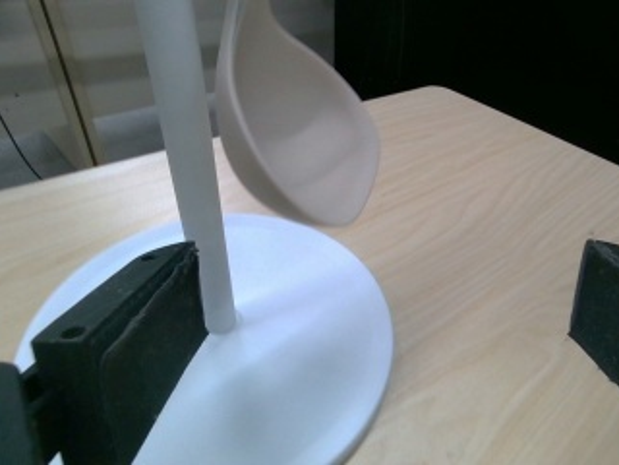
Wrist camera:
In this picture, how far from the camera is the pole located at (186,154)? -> 0.176 m
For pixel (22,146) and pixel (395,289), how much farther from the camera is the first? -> 1.114 m
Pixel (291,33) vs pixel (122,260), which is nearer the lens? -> pixel (122,260)
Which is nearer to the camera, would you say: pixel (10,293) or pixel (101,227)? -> pixel (10,293)
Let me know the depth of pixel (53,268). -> 0.303 m
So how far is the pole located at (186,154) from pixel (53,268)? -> 0.186 m
